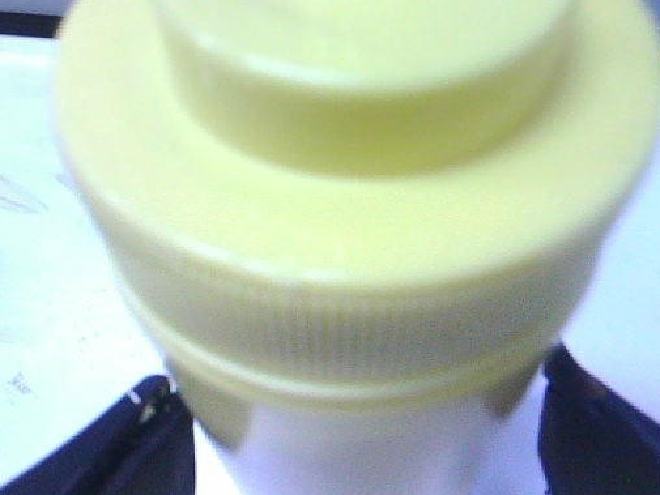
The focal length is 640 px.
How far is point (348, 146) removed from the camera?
0.229 ft

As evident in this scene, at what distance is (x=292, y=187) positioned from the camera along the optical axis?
73 millimetres

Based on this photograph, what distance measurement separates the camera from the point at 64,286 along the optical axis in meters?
0.250

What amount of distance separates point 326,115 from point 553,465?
0.075 metres

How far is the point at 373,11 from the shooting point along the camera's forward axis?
0.070 meters

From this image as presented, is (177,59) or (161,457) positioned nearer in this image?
(177,59)

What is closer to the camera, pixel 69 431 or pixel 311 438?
pixel 311 438

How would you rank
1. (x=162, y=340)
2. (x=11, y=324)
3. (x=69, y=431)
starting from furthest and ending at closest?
(x=11, y=324), (x=69, y=431), (x=162, y=340)

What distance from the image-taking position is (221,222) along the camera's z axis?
0.237 feet

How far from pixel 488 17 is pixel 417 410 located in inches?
2.01

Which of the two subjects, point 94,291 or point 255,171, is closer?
point 255,171

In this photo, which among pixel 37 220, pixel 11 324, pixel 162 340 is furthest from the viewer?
pixel 37 220

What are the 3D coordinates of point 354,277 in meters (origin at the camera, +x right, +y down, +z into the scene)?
(0.003, 0.003, 0.067)

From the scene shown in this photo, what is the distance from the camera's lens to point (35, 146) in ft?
0.957

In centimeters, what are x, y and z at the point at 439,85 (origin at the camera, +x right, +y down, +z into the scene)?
(1.1, -1.7, 6.7)

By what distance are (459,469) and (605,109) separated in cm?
8.4

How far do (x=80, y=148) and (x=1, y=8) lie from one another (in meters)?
0.301

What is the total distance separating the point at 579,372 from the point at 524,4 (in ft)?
0.204

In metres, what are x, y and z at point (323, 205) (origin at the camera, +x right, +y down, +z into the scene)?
(-0.001, -0.005, 0.071)

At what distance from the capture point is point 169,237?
0.242ft

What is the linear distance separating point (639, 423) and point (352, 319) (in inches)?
1.87

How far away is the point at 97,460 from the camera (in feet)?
0.279

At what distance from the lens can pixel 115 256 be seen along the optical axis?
87mm
